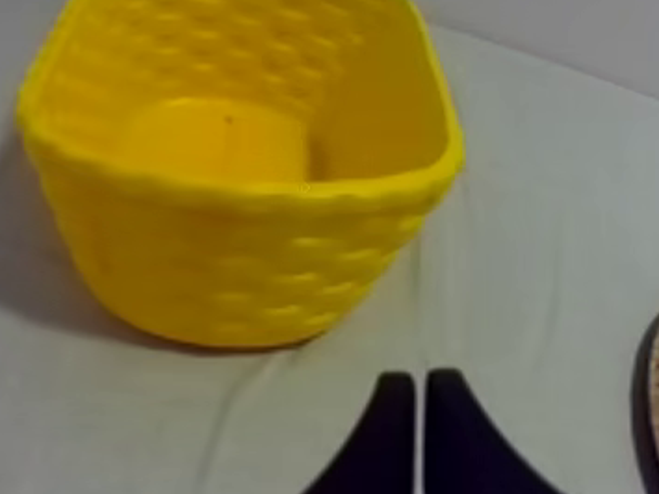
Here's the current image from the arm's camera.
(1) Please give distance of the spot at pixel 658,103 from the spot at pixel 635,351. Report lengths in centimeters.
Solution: 36.1 cm
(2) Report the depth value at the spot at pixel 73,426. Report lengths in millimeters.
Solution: 305 mm
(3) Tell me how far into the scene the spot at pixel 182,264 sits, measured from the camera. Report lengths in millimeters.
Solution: 296 mm
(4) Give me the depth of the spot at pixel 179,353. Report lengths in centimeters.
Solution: 34.9 cm
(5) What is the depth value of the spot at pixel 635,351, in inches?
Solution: 16.1 in
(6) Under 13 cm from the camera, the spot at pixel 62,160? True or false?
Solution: false
